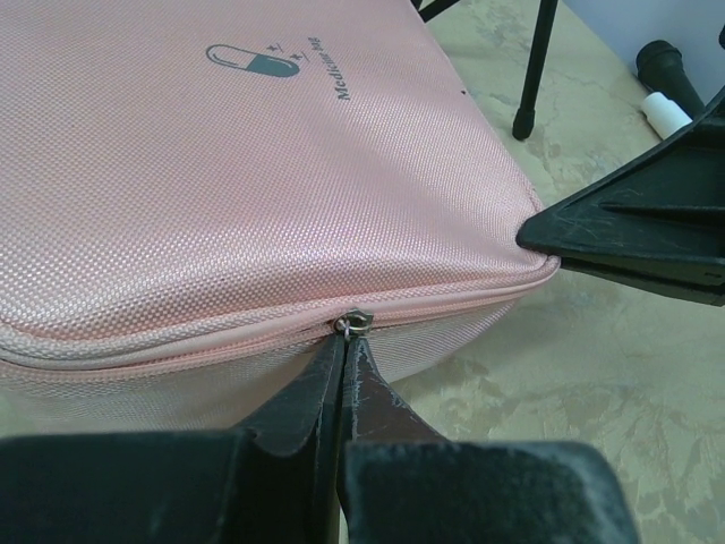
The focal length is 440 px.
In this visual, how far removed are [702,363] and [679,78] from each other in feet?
1.287

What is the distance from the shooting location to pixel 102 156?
13.4 cm

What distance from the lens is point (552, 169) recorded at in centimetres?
39.9

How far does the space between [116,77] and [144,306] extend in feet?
0.309

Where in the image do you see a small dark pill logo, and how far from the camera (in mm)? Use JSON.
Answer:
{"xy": [252, 60], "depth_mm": 186}

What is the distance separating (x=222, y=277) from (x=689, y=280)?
0.177 meters

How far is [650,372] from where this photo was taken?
0.302 m

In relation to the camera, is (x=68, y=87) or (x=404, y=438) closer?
(x=404, y=438)

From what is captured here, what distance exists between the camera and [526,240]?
193 mm

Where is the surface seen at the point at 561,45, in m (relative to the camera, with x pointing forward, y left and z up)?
(0.563, -0.246, 0.296)

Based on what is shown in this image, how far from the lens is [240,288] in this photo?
126 mm

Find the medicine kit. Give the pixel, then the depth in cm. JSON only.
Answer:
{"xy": [227, 193], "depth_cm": 14.1}

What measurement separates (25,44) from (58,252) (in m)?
0.091

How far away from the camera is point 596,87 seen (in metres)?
0.529

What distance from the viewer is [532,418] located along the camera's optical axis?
253 mm

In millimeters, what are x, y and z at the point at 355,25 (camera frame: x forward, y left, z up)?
(230, 8, 131)

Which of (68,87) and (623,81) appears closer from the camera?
(68,87)

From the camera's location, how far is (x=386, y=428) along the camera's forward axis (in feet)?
0.252

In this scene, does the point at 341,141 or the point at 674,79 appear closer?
the point at 341,141
